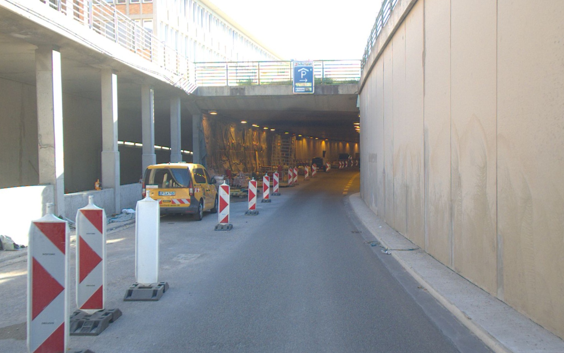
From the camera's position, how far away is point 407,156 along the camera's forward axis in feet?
41.4

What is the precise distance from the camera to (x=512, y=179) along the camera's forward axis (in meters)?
6.13

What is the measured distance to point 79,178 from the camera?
2698cm

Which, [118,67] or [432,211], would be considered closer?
[432,211]

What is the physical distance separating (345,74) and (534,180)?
28509 millimetres

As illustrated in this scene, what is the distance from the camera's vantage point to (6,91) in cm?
2104

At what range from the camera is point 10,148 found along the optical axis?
21.3 metres

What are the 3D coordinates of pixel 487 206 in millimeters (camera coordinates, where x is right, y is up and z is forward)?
(2649, -372, 6997)

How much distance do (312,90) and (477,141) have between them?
2116 cm

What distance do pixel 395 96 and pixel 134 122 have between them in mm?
23402

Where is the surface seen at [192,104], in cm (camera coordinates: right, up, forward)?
(-478, 365, 2969)

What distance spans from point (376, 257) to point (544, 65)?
19.3ft

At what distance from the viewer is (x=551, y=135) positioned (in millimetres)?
5140

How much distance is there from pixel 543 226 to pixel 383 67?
38.3 ft

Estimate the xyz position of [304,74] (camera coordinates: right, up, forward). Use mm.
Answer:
(1166, 4942, 28134)

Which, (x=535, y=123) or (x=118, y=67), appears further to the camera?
(x=118, y=67)

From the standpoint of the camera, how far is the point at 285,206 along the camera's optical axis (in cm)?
2360

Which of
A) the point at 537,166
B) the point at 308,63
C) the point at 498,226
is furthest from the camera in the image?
the point at 308,63

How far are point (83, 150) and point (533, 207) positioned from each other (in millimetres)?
25148

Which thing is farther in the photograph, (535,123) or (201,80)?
(201,80)

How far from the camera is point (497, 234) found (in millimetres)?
6684

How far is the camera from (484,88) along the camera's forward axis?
700cm

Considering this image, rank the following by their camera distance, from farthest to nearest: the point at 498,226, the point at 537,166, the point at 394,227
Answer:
1. the point at 394,227
2. the point at 498,226
3. the point at 537,166
